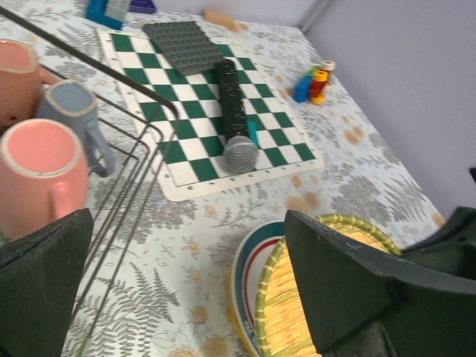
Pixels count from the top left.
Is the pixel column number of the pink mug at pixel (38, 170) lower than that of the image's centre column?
yes

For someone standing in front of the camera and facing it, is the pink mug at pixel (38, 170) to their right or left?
right

